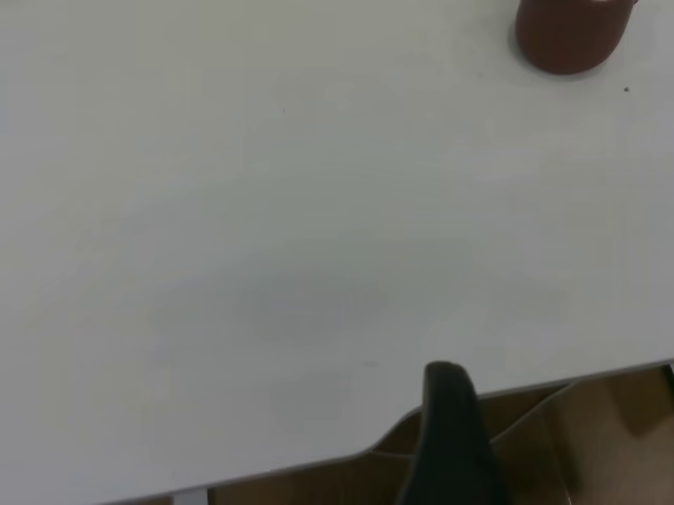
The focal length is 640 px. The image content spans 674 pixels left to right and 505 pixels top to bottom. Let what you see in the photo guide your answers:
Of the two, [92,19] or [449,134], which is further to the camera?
[92,19]

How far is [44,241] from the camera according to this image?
20.14 inches

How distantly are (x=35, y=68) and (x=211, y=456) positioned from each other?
39.0 centimetres

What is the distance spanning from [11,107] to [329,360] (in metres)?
0.362

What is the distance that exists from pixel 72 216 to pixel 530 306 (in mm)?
367

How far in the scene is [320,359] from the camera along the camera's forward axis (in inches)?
18.53

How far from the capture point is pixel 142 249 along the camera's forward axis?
509 mm

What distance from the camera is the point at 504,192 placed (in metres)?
0.534

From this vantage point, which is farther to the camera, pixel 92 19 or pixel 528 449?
pixel 528 449

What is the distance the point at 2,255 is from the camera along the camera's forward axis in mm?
506

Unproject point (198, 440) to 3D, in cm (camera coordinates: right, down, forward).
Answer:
(-10.0, 12.4, 44.6)

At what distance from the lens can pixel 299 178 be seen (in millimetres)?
539

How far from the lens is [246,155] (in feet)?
1.802

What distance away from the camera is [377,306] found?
0.489 m

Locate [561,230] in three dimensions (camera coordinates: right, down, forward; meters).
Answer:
(0.174, -0.023, 0.518)

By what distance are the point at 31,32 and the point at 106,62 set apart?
0.280 ft
